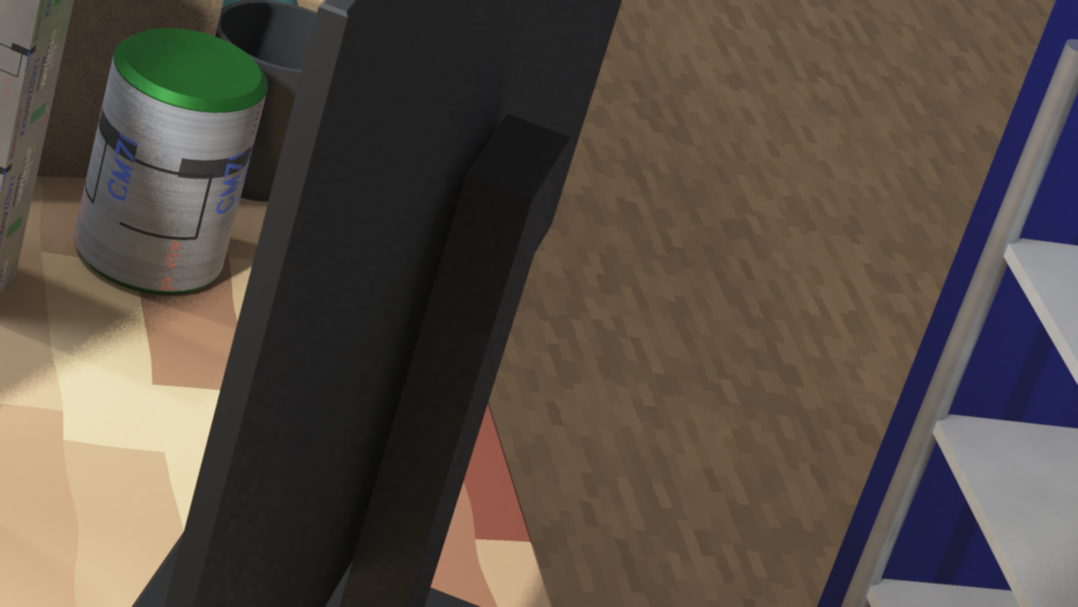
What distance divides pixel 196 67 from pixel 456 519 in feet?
0.821

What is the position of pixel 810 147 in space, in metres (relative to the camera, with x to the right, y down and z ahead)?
(0.346, -0.199, 3.963)

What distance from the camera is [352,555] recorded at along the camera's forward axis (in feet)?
3.882

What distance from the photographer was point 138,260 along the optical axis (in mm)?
1482

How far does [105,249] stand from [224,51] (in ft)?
0.361

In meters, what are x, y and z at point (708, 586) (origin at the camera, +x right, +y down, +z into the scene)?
(0.168, 0.281, 3.088)

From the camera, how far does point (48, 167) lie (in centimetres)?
155.9

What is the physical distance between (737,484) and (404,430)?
2.132 meters

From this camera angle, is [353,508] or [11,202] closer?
[353,508]

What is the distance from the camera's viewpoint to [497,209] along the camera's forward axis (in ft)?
3.587

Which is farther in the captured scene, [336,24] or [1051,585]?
[1051,585]

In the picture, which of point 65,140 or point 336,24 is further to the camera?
point 65,140

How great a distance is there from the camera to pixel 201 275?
150.0cm

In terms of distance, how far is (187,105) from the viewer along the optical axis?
4.722 feet

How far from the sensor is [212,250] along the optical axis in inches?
58.87

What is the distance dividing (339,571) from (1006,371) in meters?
1.592

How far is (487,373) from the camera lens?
115.5cm
